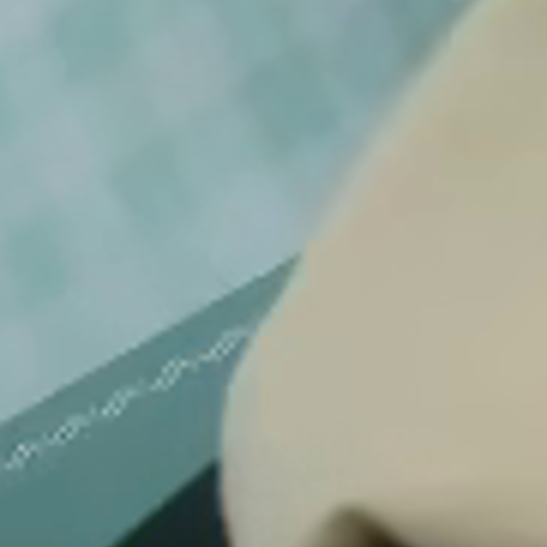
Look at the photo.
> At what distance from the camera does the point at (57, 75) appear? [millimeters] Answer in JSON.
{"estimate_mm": 658}
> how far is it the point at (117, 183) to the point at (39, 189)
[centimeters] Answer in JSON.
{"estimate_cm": 4.7}
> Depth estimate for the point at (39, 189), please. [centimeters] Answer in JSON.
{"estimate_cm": 67.3}
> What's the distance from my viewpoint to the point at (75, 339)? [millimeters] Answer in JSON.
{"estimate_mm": 674}
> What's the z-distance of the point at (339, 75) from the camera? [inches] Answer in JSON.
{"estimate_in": 23.0}
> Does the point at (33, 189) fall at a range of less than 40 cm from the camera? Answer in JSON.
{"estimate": false}
